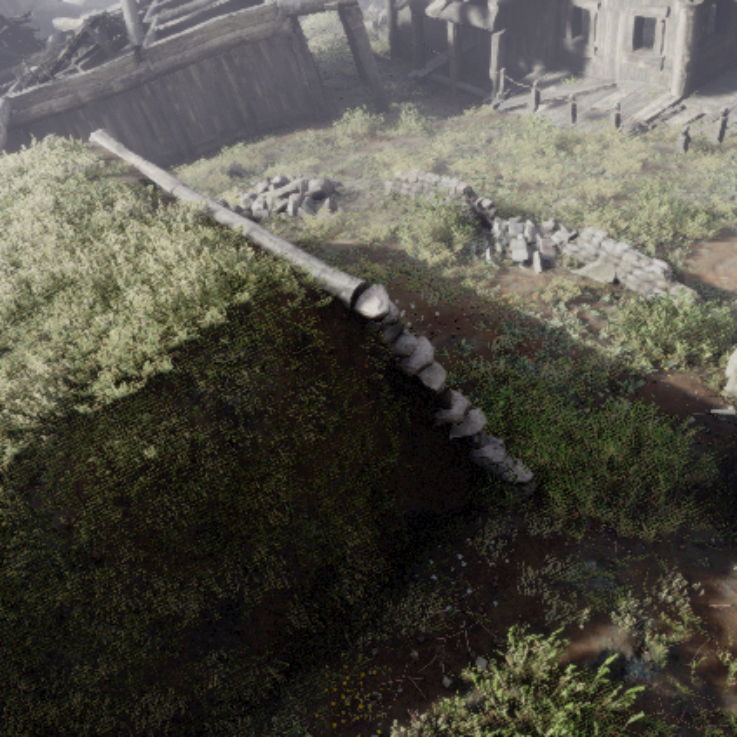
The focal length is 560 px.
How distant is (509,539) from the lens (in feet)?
19.8

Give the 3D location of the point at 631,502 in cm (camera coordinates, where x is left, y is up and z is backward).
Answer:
(-286, -149, -608)

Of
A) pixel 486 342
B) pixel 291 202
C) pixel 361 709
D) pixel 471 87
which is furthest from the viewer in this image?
pixel 471 87

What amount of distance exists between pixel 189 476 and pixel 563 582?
153 inches

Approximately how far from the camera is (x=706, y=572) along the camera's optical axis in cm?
561

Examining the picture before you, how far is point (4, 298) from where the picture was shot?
5.28 meters

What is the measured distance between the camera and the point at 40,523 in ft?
14.1

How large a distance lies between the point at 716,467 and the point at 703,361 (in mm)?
2055

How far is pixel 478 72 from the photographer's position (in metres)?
23.2

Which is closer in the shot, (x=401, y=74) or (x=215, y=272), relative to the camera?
(x=215, y=272)

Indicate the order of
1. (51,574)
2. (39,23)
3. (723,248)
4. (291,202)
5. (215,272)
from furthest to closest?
(39,23)
(291,202)
(723,248)
(215,272)
(51,574)

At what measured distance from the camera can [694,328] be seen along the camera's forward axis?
822cm

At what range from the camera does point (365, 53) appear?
19.3 meters

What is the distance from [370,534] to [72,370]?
304 cm

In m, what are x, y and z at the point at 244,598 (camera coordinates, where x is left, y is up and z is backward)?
(1.13, -2.10, -4.82)

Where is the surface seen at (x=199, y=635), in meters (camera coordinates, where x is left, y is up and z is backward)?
(1.50, -2.37, -4.66)

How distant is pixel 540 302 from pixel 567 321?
734 millimetres

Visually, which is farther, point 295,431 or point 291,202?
point 291,202

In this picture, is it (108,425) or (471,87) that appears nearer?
(108,425)

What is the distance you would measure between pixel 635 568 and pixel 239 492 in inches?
162

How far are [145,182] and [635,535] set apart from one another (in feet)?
25.6

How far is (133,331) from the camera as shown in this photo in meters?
4.77

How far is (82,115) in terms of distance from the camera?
62.5 feet
